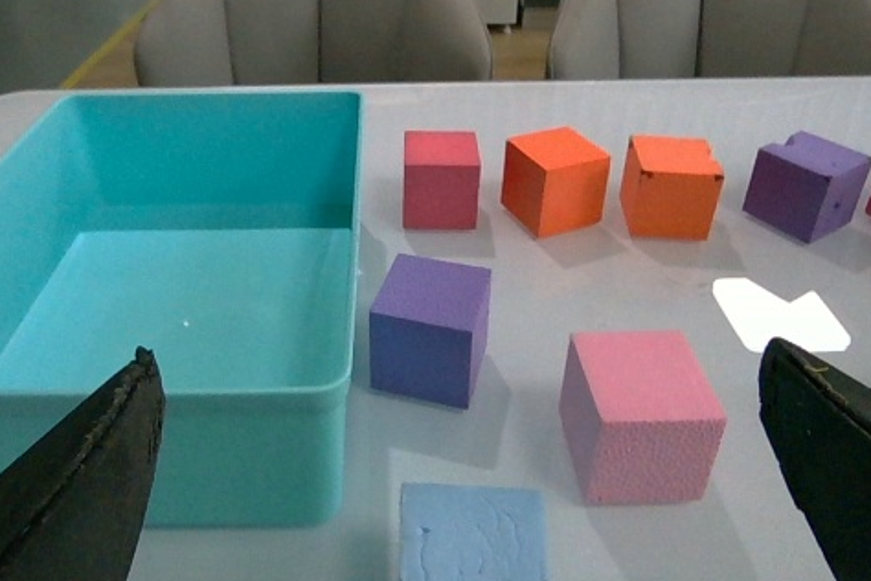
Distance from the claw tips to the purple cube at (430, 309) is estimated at 304 millimetres.
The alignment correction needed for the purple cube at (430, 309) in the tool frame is 22 millimetres to the right and 187 millimetres down.
